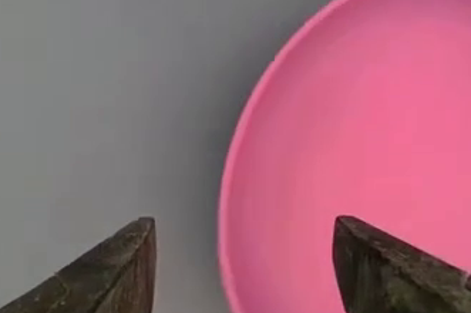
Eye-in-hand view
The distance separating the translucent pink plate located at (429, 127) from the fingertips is 13.8 cm.
